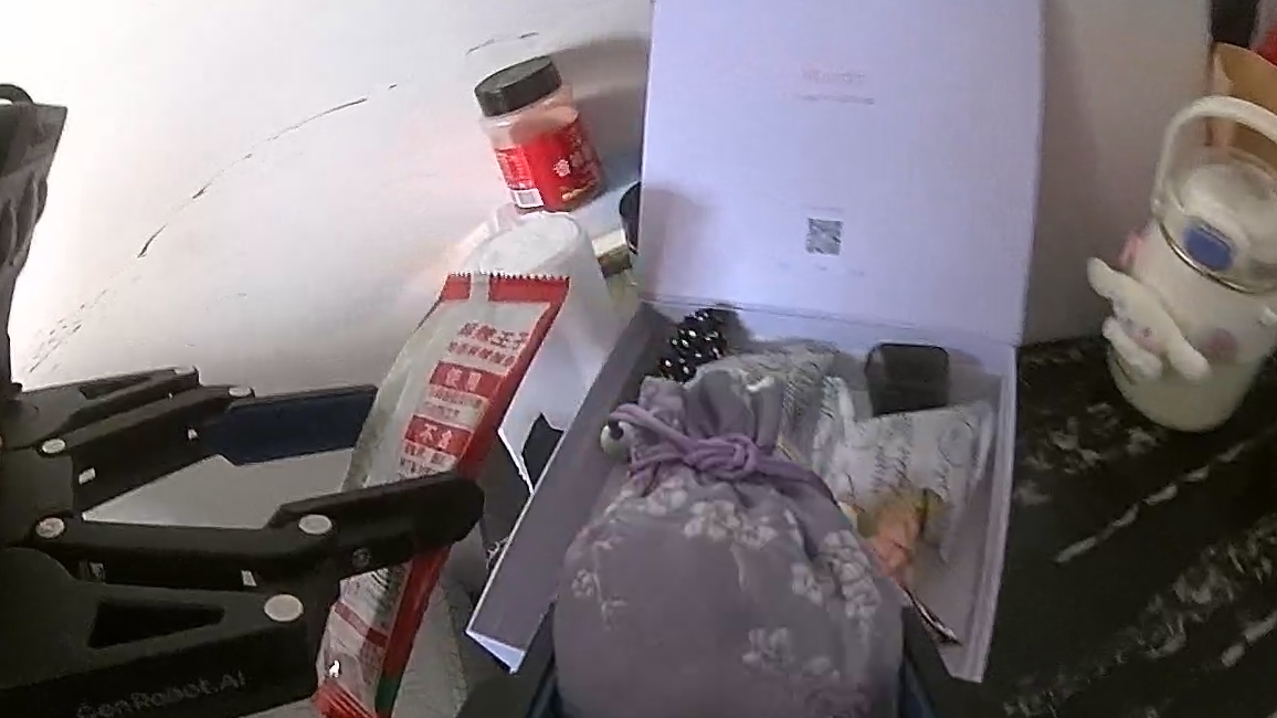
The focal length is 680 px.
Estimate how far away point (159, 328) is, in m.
0.439
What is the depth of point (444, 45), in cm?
39.7
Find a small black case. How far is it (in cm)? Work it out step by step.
Pixel: (907, 376)
Edges: (865, 380), (950, 375)
Size in the image = √((950 - 865)² + (380 - 375)²) = 85 px
True size ≈ 4.7 cm
Depth = focal length × true size / size in the image = 680 × 4.7 / 85 = 37.6 cm
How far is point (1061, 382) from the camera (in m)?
0.394
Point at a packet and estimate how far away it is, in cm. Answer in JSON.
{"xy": [460, 425], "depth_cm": 16.7}
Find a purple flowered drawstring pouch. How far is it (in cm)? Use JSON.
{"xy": [723, 615], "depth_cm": 9.2}
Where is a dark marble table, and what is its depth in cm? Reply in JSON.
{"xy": [1231, 615], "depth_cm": 28.5}
